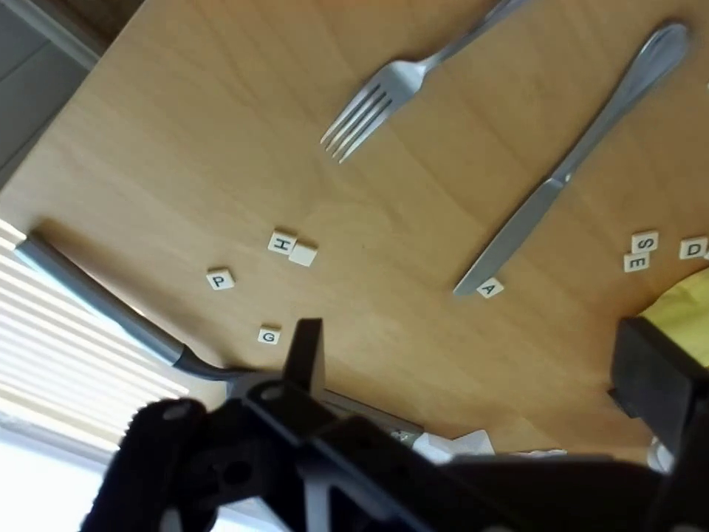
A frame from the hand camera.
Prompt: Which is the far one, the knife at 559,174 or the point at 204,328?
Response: point at 204,328

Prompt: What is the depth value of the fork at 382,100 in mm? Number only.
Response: 346

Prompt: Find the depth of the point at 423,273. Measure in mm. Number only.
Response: 453

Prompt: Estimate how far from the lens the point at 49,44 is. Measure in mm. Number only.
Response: 984

